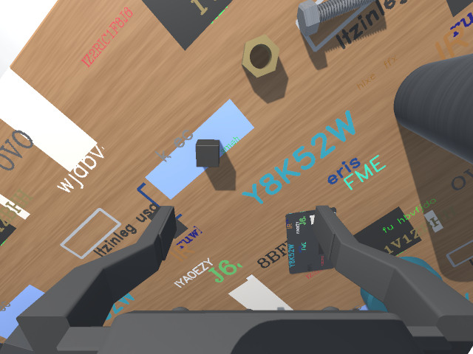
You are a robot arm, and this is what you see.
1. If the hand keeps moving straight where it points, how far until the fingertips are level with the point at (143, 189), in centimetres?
10.5cm
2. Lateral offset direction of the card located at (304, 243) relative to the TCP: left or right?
Right
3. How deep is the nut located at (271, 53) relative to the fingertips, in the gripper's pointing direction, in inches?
3.8in
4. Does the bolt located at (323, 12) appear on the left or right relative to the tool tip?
Right
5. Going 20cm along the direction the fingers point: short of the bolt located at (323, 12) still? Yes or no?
No
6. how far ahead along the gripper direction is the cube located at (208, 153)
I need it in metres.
0.088m
